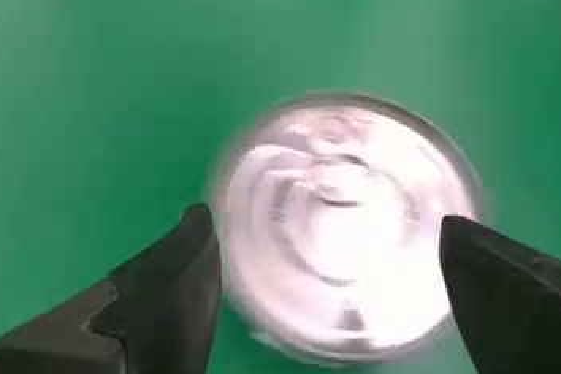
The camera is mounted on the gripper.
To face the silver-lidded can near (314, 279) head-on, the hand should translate 0.1 cm to the left and 4.8 cm down.
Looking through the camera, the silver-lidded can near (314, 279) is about 17.4 cm away.
